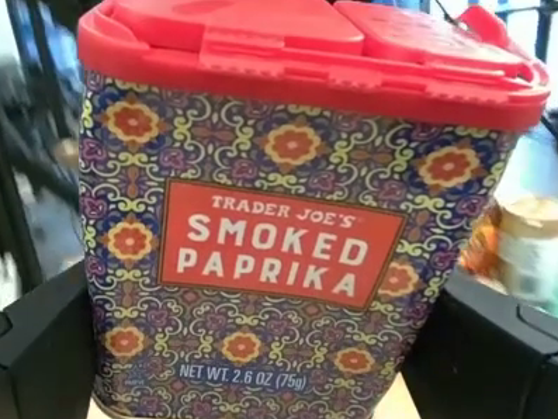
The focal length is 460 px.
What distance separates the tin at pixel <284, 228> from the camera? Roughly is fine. 0.07 m
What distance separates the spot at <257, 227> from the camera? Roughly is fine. 0.07 m
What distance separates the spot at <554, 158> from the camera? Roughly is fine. 3.14 m
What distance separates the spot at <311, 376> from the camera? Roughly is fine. 0.09 m
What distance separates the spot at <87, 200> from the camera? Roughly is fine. 0.07 m
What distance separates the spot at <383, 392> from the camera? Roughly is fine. 0.10 m
